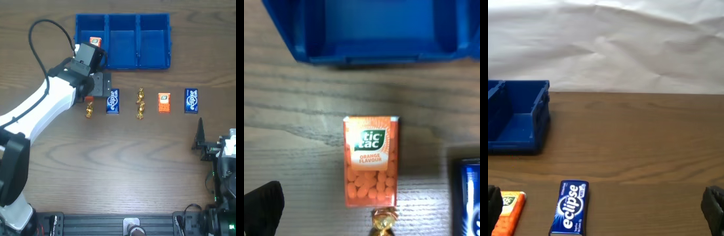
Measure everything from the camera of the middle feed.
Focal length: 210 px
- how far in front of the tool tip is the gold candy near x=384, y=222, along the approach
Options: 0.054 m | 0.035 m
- 0.035 m
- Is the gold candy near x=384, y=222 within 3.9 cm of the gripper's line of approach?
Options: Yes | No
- No
